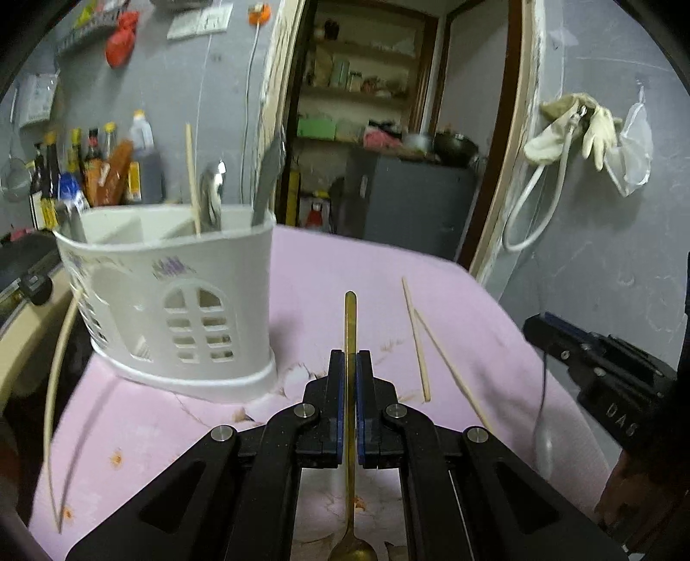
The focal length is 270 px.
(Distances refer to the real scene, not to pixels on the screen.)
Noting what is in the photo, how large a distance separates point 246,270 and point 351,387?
8.0 centimetres

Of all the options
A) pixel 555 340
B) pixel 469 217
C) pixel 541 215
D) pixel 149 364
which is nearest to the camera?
pixel 555 340

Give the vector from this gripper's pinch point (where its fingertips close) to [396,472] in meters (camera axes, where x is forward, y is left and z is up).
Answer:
(0.013, -0.033, -0.084)

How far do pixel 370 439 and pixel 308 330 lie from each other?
7.19 inches

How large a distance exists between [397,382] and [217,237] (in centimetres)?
17.8

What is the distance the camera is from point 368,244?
43.7 centimetres

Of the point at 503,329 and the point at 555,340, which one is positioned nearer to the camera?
the point at 555,340

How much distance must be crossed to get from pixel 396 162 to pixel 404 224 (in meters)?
0.270

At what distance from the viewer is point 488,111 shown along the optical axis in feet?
2.860

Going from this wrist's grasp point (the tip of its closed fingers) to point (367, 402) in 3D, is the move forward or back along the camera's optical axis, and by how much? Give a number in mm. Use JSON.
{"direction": "back", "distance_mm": 44}

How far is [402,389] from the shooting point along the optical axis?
0.208 metres

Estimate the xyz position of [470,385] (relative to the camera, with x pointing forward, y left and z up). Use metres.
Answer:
(0.217, -0.115, -0.088)

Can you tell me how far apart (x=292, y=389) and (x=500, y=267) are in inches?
33.60

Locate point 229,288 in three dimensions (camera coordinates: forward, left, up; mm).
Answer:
(132, 63, 1)

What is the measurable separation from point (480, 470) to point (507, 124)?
93.1 centimetres

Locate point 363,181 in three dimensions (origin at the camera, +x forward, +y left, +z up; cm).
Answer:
(106.0, -7.2, 46.4)

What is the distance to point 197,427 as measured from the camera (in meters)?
0.143

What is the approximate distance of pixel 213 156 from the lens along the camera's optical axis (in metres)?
0.536

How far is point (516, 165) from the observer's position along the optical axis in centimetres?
61.8

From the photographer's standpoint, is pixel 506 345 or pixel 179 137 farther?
pixel 179 137

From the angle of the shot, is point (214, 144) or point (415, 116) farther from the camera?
point (415, 116)

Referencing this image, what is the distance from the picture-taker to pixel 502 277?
0.826 metres

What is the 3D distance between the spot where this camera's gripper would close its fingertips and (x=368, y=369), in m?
0.027

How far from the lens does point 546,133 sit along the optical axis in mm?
481

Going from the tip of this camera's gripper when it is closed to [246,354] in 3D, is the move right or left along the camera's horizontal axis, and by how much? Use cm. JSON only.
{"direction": "left", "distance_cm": 6.6}

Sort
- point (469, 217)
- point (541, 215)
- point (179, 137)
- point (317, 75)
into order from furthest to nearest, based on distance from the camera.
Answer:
point (317, 75) > point (469, 217) > point (541, 215) > point (179, 137)

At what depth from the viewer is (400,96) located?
59.83 inches
